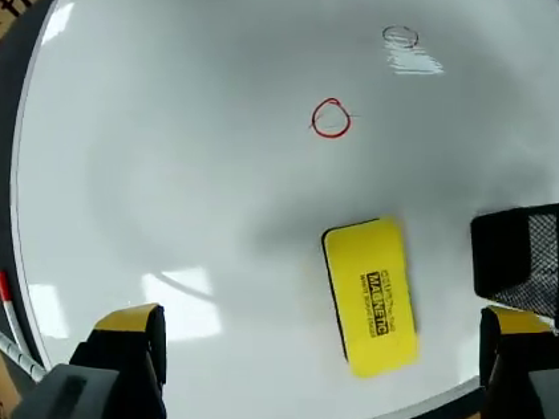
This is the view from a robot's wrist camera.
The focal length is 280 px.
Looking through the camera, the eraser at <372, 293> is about 17 centimetres away.
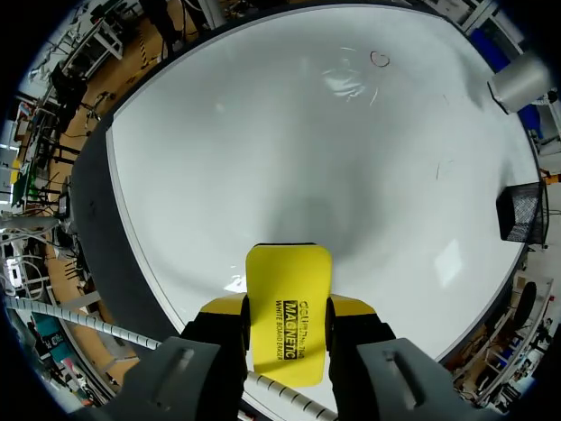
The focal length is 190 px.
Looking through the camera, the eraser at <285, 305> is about 9 centimetres away.
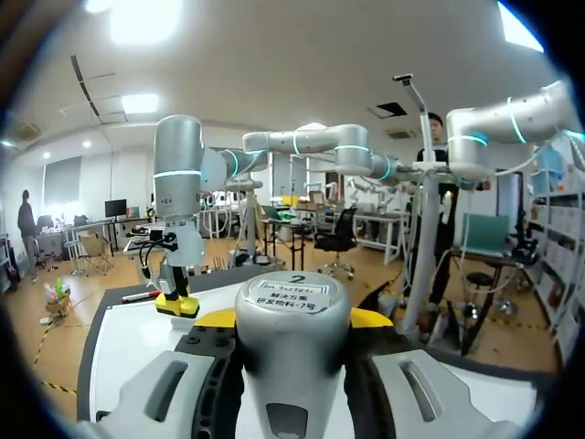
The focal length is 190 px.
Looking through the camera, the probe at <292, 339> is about 6 centimetres away.
